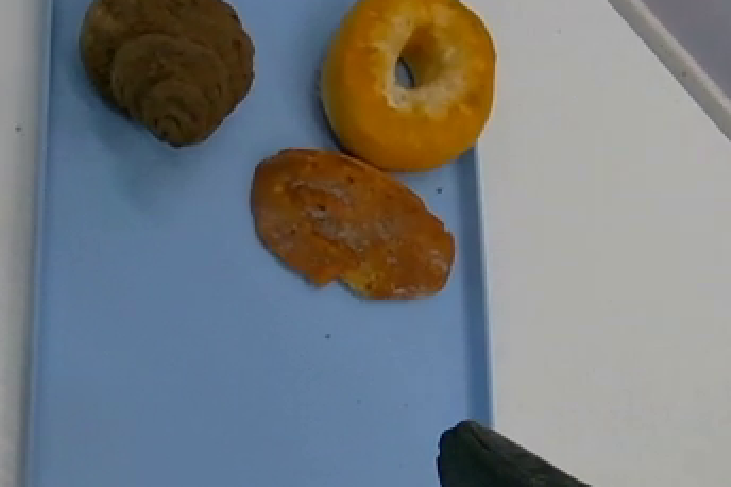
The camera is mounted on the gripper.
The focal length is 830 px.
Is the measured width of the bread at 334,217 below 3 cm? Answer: No.
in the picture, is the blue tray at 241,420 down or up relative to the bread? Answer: down
